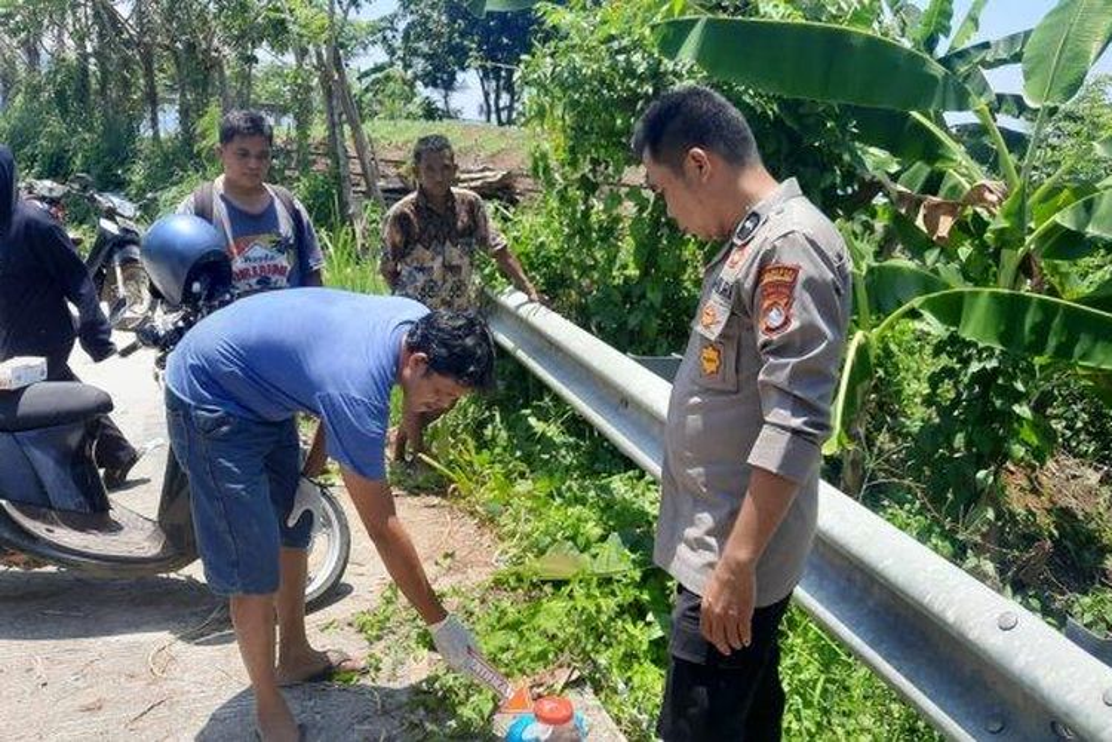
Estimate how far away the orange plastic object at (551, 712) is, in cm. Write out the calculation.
Endpoints: (533, 710), (574, 710)
Real span ≈ 10.8 cm
Apparent span = 574 - 533 = 41 px
Focal length ≈ 1060 px
Depth = focal length × real span / apparent span = 1060 × 10.8 / 41 = 279.2 cm
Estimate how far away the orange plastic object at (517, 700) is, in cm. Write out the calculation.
Endpoints: (501, 702), (533, 702)
Real span ≈ 9.0 cm
Apparent span = 533 - 501 = 32 px
Depth = focal length × real span / apparent span = 1060 × 9.0 / 32 = 298.1 cm
